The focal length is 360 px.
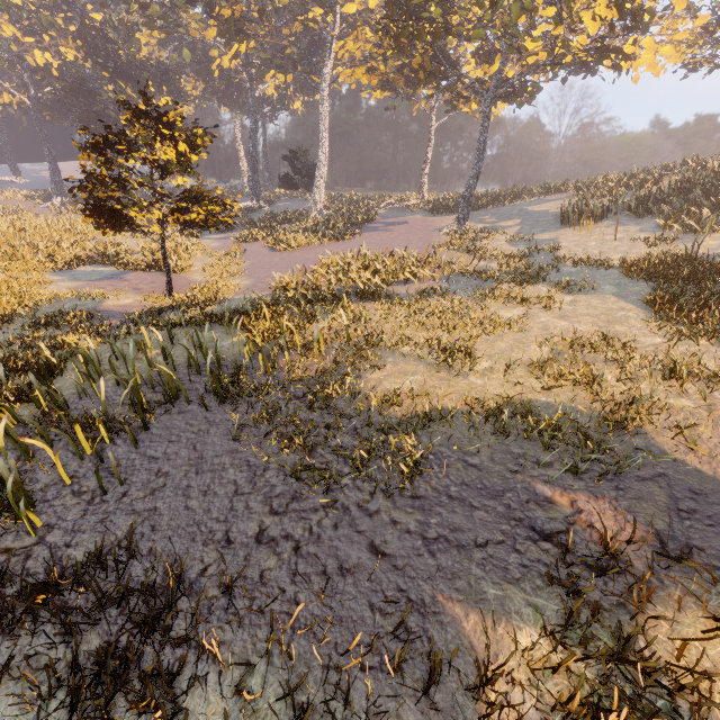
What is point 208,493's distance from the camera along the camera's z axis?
17.8 ft

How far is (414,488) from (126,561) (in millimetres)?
3838

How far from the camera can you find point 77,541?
4.85 m

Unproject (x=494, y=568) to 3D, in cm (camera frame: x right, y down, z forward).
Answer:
(151, 235, 405)

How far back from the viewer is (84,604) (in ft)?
13.4

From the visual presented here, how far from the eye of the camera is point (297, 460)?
5.91 metres

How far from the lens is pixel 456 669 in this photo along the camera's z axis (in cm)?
315

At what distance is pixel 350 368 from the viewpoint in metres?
8.30

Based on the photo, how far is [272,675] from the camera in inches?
132

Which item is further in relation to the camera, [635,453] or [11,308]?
[11,308]

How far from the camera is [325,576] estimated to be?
415 centimetres

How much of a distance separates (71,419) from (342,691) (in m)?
7.14

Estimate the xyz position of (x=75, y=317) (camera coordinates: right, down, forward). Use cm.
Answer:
(-989, -147, 1253)

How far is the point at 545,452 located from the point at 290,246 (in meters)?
20.5

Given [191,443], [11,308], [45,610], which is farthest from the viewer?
[11,308]

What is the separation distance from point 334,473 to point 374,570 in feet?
5.10

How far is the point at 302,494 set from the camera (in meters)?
5.14

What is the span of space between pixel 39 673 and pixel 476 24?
29901mm

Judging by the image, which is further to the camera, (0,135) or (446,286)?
(0,135)

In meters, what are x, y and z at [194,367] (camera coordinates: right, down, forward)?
(-4.29, 0.19, 9.30)

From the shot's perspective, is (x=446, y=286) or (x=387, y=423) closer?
(x=387, y=423)

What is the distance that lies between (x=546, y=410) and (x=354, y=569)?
4366 mm

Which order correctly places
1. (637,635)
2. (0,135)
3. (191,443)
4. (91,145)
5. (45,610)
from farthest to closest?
(0,135), (91,145), (191,443), (45,610), (637,635)
